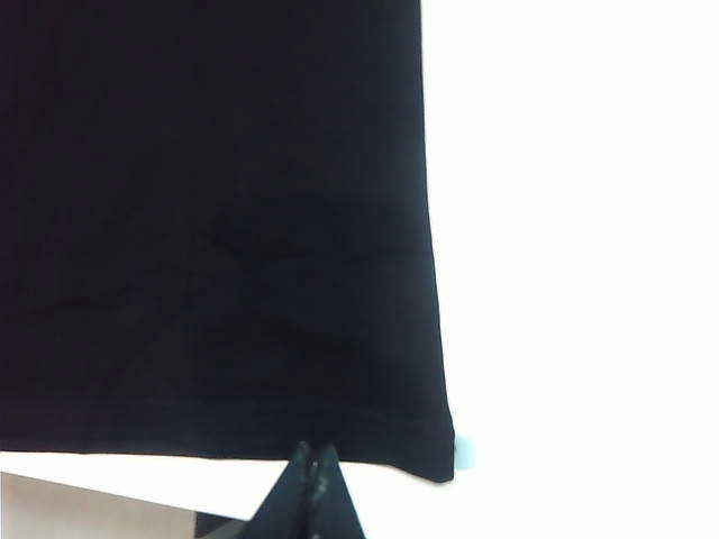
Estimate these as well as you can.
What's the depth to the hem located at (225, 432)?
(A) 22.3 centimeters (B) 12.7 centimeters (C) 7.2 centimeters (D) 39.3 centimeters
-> A
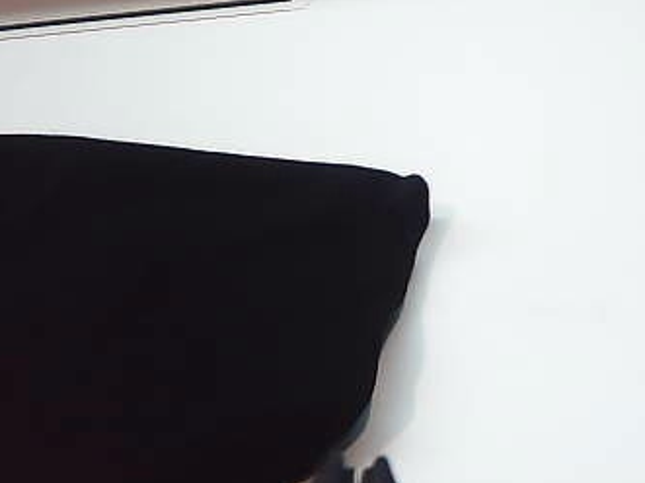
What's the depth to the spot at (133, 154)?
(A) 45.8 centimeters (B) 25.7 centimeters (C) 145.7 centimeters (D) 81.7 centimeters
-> A
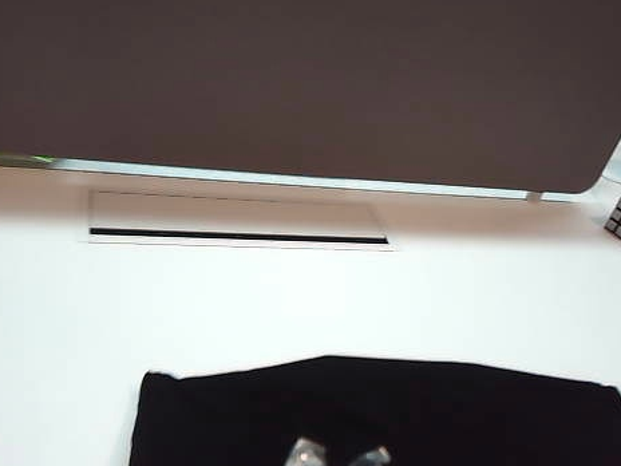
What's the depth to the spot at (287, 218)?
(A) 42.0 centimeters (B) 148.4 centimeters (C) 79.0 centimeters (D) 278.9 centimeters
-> C
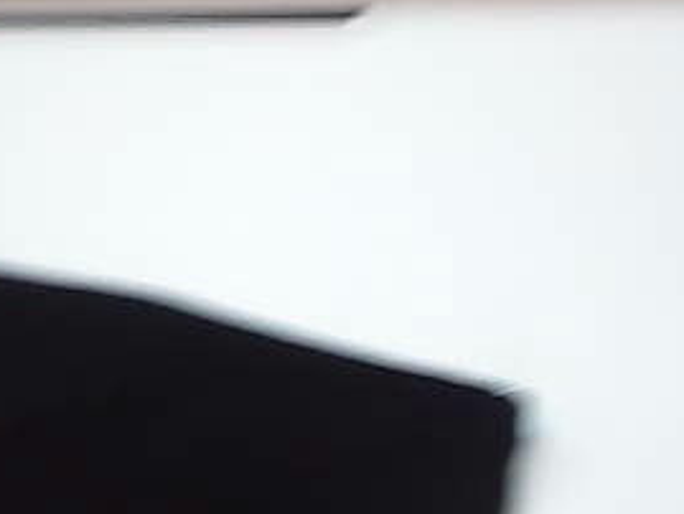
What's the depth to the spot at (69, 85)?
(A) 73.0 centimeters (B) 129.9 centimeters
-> A
